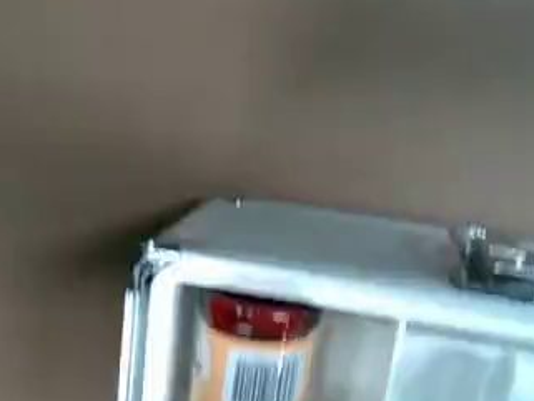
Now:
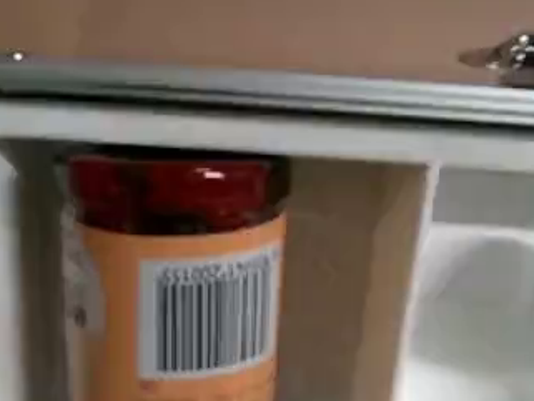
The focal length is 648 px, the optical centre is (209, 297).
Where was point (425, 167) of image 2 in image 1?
[397, 320]
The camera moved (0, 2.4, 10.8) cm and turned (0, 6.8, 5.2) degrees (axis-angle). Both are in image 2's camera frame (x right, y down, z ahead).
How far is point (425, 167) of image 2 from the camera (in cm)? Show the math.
Match in image 1: (397, 320)
Lens distortion: small
Without the rotation = (397, 320) rotated by (0, -6.8, -5.2) degrees = (317, 306)
Parallax in y = 306 − 167 = 139 px
Pixels from centre = 306 − 297 = 9 px
Depth = (focal length × move down − pixels from centre × move ahead) / parallax = (648 × 2.4 − 9 × 10.8) / 139 = (1555.2 − 97.2) / 139 = 1458 / 139 = 10.5 cm
